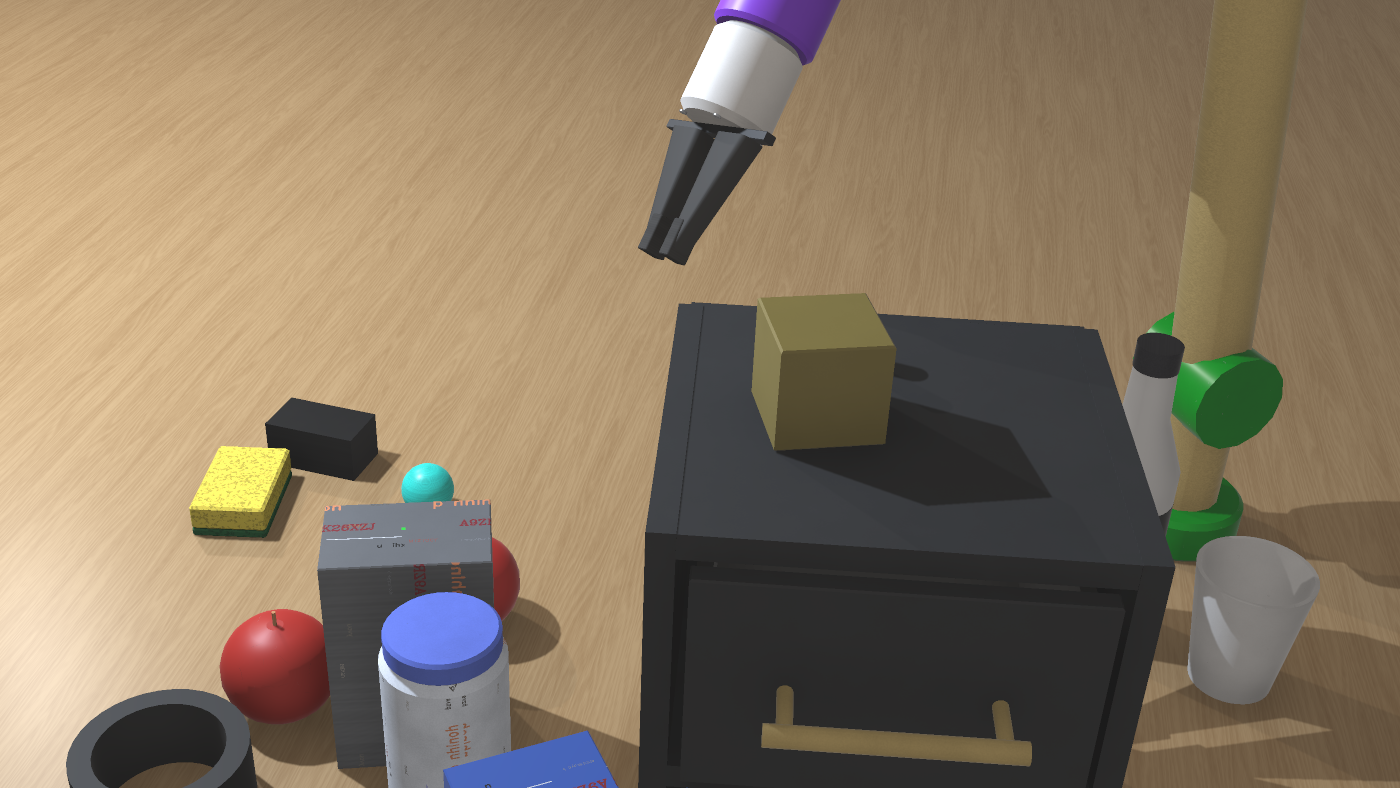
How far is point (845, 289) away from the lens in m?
1.577

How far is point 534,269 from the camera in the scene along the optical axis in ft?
5.208

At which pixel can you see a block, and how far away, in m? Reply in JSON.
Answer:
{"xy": [822, 371], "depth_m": 0.757}

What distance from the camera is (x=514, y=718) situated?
1.035 metres

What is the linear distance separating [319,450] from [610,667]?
326 mm

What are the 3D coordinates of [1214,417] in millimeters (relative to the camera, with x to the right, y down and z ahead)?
(370, 17, 1145)

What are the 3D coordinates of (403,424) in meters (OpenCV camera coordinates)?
(-0.248, 0.026, 1.333)

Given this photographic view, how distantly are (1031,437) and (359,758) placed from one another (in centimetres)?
46.8

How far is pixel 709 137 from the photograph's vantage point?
3.199 ft

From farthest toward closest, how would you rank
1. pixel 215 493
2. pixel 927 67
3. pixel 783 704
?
pixel 927 67
pixel 215 493
pixel 783 704

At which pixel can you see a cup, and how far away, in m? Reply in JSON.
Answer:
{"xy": [1242, 630], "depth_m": 1.035}

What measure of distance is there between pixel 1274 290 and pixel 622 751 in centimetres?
93.2

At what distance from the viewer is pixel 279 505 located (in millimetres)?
1224

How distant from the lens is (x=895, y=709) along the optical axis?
0.745 m

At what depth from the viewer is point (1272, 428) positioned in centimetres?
138.3

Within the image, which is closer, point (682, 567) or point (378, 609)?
point (682, 567)

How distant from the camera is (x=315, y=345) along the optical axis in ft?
4.724

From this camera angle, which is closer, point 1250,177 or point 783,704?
point 783,704

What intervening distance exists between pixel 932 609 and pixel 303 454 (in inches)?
27.16
